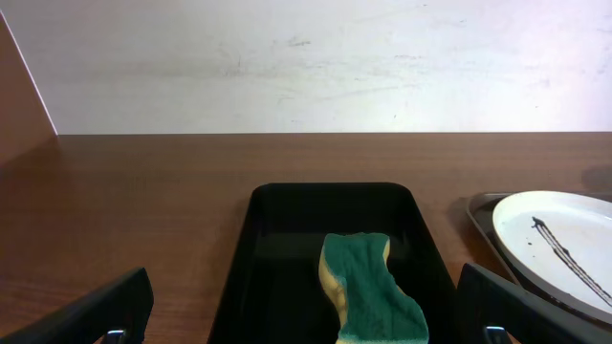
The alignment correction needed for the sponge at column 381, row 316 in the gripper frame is 5.6 cm right and 12.7 cm down.
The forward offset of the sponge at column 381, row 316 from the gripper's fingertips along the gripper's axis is 9.0 cm.
